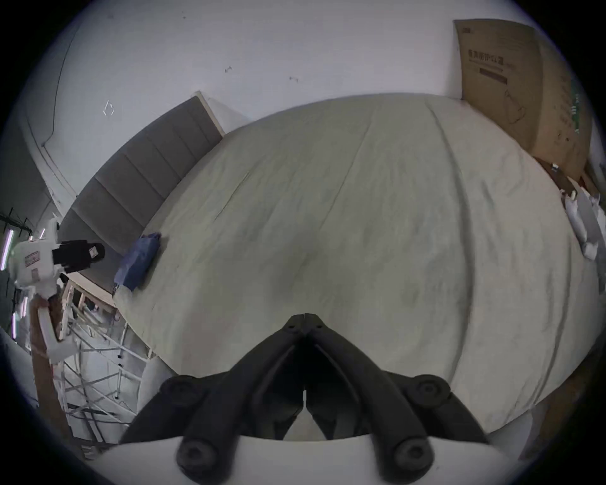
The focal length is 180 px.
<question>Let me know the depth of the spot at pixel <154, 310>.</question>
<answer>294 millimetres</answer>
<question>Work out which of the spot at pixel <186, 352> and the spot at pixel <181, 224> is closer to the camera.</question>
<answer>The spot at pixel <186, 352></answer>
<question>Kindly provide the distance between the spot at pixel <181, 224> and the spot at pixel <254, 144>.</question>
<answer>403 millimetres</answer>
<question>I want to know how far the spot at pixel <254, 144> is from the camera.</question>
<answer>611 millimetres</answer>
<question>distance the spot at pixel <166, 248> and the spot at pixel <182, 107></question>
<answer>888 millimetres</answer>
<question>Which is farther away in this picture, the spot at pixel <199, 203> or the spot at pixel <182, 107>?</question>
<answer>The spot at pixel <182, 107></answer>
